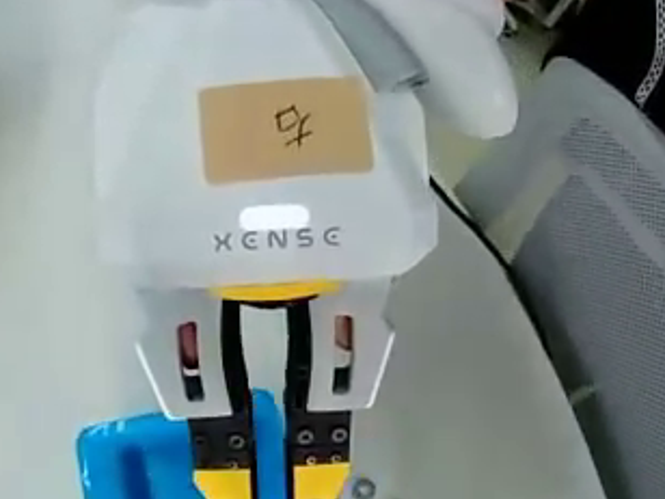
From the lens, the spot at pixel column 113, row 31 is about 22 inches away.
The camera's distance to the spot at pixel column 16, row 392 is greater than its distance to the spot at pixel column 214, row 480 by 5 inches.
The spot at pixel column 635, row 286 sits 12 inches from the camera.
Comparing the spot at pixel column 72, row 182 with the spot at pixel column 286, row 214, the object at greater depth is the spot at pixel column 72, row 182.
The actual distance between the spot at pixel column 117, row 158 and the spot at pixel column 635, row 286 is close to 14 inches.
